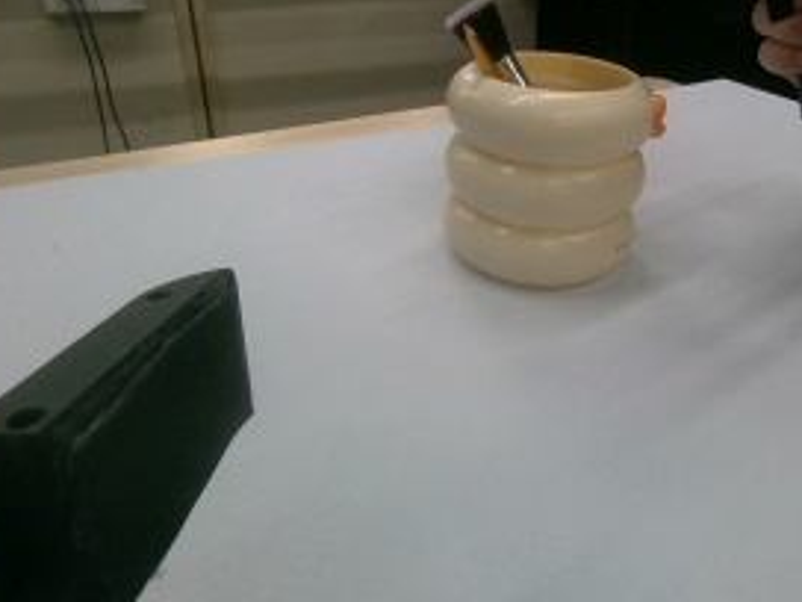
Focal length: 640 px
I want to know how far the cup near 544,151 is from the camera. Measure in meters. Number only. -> 0.282
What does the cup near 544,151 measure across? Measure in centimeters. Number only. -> 9.6
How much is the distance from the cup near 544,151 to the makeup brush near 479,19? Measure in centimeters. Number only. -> 6.9
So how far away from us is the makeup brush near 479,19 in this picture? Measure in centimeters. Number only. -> 29.1
